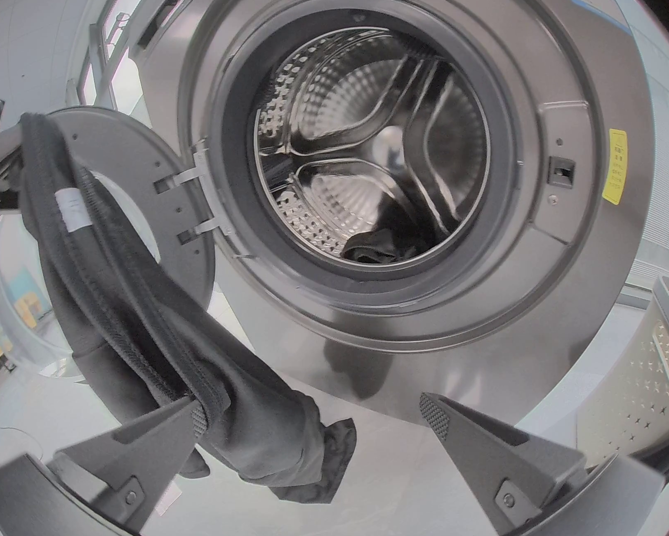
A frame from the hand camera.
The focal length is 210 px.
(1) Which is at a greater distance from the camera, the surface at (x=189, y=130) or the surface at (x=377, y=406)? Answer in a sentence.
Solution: Of the pair the surface at (x=189, y=130) and the surface at (x=377, y=406), the one farther out is the surface at (x=377, y=406).
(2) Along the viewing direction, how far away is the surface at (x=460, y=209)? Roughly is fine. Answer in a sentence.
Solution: Along the camera's viewing axis, the surface at (x=460, y=209) is 41 centimeters out.
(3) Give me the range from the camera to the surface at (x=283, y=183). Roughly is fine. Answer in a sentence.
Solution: From the look of it, the surface at (x=283, y=183) is 51 centimeters from the camera.
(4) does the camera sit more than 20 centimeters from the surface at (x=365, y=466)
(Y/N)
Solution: Y
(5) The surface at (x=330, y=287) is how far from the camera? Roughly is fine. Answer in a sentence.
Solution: From where the picture was taken, the surface at (x=330, y=287) is about 28 centimeters away.
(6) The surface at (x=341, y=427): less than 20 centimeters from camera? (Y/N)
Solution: N
